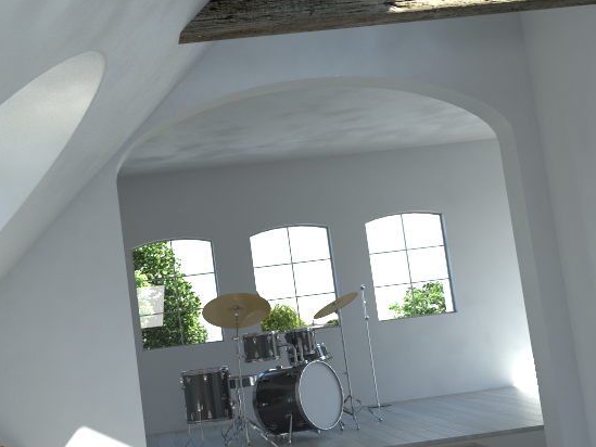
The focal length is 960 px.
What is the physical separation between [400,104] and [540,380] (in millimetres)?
3453

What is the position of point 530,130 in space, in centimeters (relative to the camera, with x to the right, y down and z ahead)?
(149, -60, 640)

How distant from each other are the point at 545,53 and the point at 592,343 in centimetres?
181

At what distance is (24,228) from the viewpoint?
5.03 m

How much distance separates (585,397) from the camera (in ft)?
20.4

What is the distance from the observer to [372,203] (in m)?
11.5

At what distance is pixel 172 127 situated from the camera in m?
8.64

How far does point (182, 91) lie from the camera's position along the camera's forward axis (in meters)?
6.03

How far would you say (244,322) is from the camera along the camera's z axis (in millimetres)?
8815

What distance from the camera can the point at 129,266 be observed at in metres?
10.9

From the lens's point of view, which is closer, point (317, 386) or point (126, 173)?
point (317, 386)

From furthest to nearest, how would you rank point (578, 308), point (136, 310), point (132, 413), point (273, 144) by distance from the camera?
point (136, 310) → point (273, 144) → point (578, 308) → point (132, 413)

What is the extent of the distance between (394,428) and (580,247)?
3.43 meters

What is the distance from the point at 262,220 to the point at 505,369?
3339 millimetres

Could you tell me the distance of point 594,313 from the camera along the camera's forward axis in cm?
597

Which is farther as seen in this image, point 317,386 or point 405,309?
point 405,309

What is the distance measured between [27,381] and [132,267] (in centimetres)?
540

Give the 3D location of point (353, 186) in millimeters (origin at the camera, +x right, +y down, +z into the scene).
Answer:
(645, -443, 11504)

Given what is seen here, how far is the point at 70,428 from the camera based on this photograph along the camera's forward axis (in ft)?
18.6

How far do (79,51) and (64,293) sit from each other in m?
2.67

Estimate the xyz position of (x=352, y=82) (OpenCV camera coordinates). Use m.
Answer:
(0.35, -0.93, 6.40)

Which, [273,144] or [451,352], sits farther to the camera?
[451,352]

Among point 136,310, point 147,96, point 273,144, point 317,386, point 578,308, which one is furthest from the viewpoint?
point 136,310
